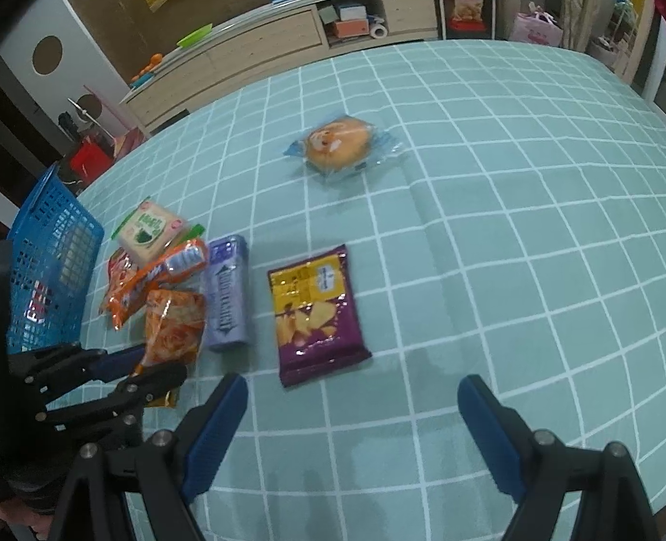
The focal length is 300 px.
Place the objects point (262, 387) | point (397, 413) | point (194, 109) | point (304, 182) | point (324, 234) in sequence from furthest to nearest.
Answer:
point (194, 109), point (304, 182), point (324, 234), point (262, 387), point (397, 413)

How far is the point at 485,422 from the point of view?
75 mm

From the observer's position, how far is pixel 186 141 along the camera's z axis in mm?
308

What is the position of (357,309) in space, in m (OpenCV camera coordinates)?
(0.013, 0.021, 0.156)

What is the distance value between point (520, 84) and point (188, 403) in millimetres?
421

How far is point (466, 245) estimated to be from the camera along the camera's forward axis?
0.524 ft

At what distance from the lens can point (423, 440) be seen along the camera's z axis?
0.389 ft

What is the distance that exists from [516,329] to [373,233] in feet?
0.329

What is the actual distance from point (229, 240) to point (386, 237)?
0.102 metres

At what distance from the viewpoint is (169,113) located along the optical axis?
116.4 centimetres

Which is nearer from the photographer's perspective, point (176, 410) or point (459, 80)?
point (176, 410)

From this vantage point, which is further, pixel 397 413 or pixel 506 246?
pixel 506 246

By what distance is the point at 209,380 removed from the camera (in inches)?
6.27

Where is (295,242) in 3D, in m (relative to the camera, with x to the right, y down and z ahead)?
(-0.024, -0.018, 0.189)

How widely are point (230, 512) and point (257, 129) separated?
0.318 metres

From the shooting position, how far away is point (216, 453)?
0.240 feet

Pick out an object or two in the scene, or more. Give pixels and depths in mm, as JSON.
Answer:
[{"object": "counter", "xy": [495, 239], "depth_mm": 157}, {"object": "purple chip bag", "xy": [314, 311], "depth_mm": 156}]

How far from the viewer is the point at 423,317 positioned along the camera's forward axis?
147mm
